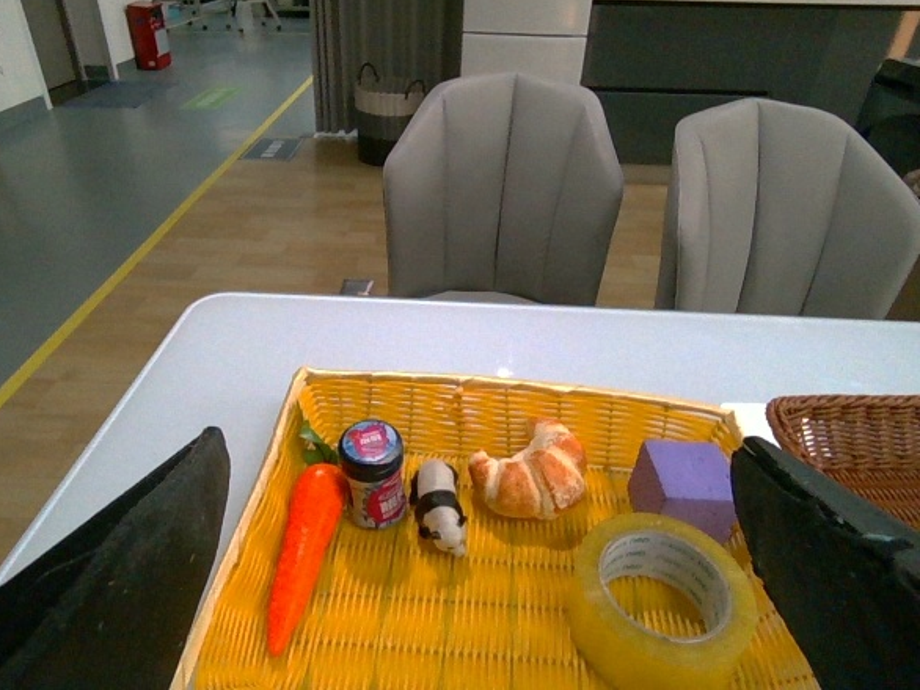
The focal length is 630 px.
Is the gripper to the left or right of the tape in the image?
Answer:
left
In this image, would the yellow basket at (402, 615) be right or left of the tape?
Answer:
left
